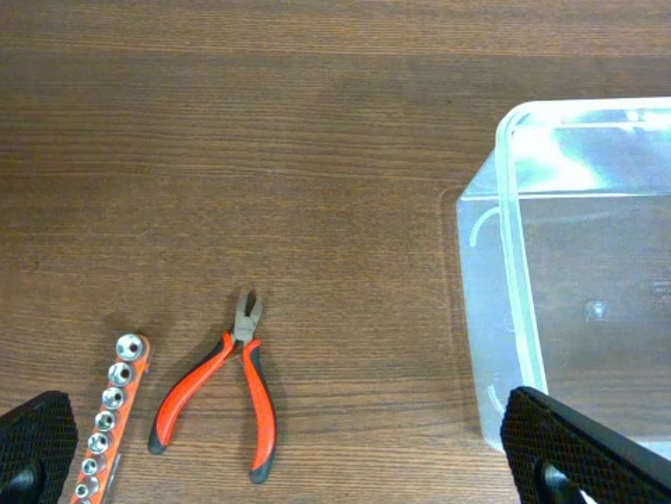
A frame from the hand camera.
Q: Tell me the depth offset from the orange socket rail near <109, 419> to the point at <410, 343>.
A: 42 millimetres
Q: Does the point at <102, 465> sit beyond the 100 millimetres mark from the camera? Yes or no?
A: yes
Q: Roughly how far is the orange socket rail near <109, 419> from the point at <245, 370> in the actual scene?
A: 84 millimetres
Q: How far from the camera would you say the point at <105, 28> is?
A: 344 millimetres
Q: If I'm looking through this camera, how far away is the point at <245, 370>?
A: 273 millimetres
Q: I'm trying to figure out how much farther back the point at <260, 28> is than the point at <485, 174>. Any idea?
A: 97 millimetres
Q: How far would I have to move to get from the point at <260, 28> to the point at <358, 206> in a straight line?
A: 166 millimetres
